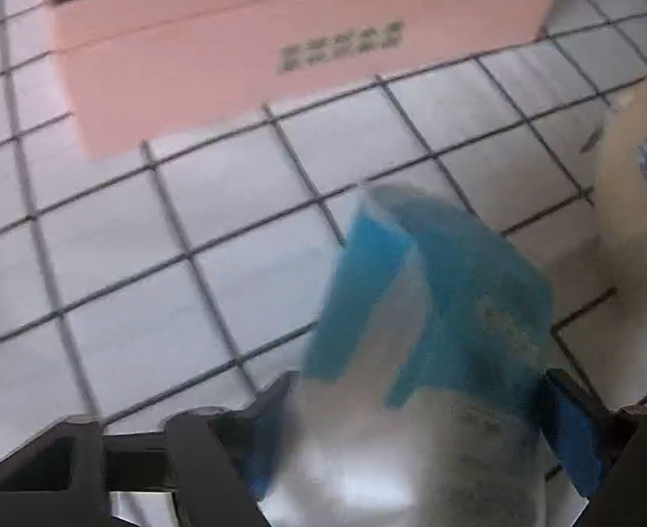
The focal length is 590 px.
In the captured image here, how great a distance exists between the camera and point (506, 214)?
0.211 meters

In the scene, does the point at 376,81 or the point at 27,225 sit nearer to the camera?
the point at 27,225

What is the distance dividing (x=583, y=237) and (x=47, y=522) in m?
0.202

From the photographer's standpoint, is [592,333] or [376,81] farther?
[376,81]

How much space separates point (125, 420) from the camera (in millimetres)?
166

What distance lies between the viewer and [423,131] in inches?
8.93

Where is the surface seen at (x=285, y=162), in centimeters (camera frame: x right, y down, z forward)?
(-1.5, -3.7, 21.4)

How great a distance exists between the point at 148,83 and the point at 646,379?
20.3 centimetres

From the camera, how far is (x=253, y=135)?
219 mm

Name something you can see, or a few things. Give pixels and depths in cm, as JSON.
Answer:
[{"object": "pink box", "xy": [310, 38], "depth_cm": 20.5}]

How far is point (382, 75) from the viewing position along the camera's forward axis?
23.9 centimetres

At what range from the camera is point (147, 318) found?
179 mm

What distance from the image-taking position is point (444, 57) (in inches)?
9.63

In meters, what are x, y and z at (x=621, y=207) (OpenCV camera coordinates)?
(0.101, -0.019, 0.181)

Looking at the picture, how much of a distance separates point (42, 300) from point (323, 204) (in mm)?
104

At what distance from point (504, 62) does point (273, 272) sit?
0.148m

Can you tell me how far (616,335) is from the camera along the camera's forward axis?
190 millimetres
